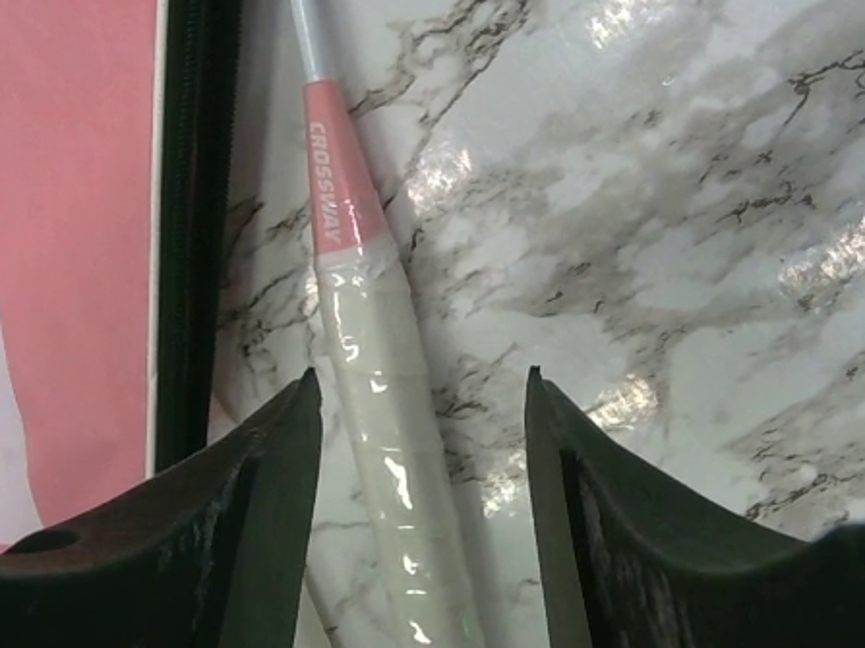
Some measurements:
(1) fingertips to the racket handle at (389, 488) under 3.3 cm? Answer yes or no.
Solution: no
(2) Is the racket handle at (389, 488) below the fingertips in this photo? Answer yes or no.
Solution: yes
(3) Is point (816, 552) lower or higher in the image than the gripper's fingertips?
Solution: lower
